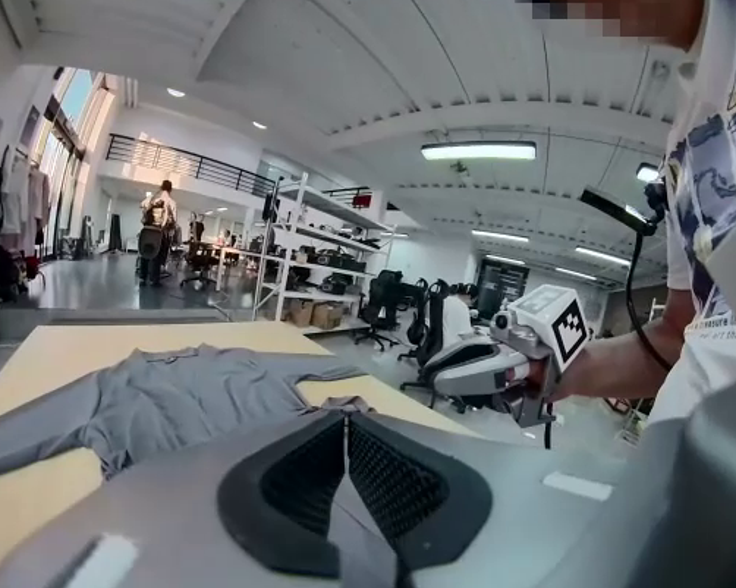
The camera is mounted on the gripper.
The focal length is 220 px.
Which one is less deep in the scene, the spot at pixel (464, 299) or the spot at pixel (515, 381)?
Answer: spot at pixel (515, 381)
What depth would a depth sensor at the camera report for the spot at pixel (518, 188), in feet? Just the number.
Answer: 9.9
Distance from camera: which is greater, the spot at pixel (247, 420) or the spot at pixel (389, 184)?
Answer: spot at pixel (389, 184)
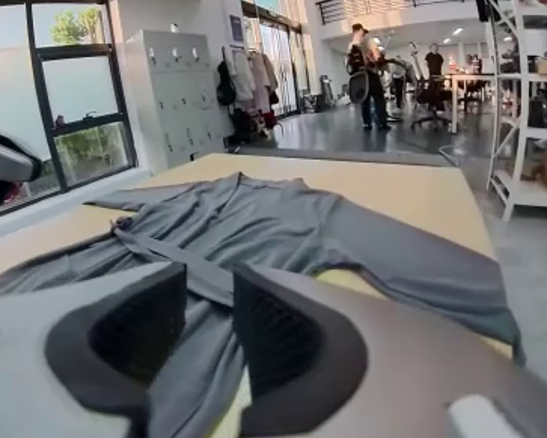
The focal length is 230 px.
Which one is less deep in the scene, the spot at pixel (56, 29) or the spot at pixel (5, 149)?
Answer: spot at pixel (5, 149)
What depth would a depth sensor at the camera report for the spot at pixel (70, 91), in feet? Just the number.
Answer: 4.7
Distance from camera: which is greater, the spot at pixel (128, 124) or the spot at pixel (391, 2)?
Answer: spot at pixel (391, 2)
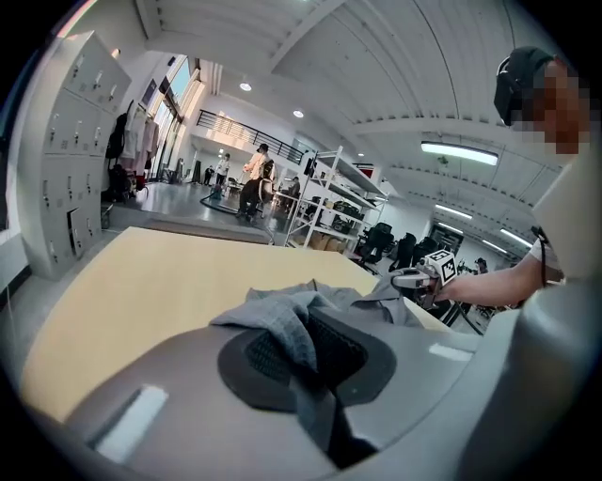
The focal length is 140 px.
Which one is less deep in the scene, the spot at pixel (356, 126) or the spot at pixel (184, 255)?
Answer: spot at pixel (184, 255)
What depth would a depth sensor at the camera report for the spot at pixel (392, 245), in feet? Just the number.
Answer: 8.9
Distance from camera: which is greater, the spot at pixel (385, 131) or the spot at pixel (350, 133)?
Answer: spot at pixel (350, 133)
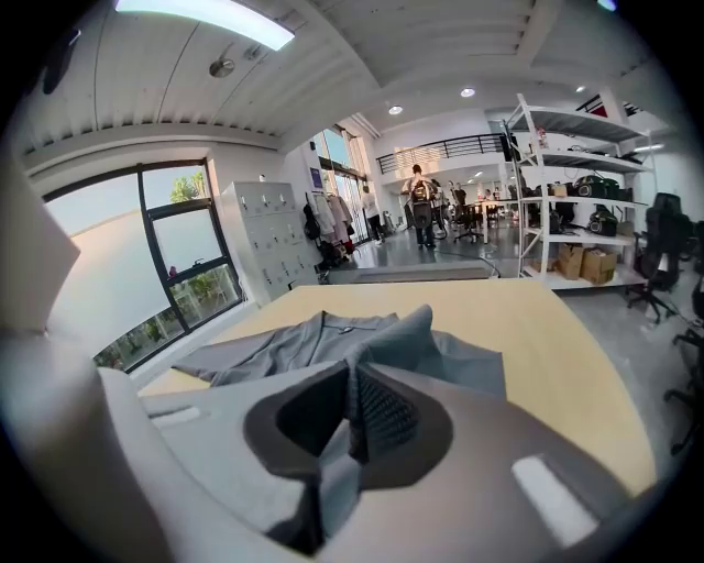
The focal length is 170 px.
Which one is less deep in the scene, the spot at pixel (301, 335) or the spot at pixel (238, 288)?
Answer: spot at pixel (301, 335)
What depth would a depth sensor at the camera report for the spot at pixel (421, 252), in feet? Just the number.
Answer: 9.4
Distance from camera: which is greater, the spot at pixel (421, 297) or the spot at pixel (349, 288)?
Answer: spot at pixel (349, 288)
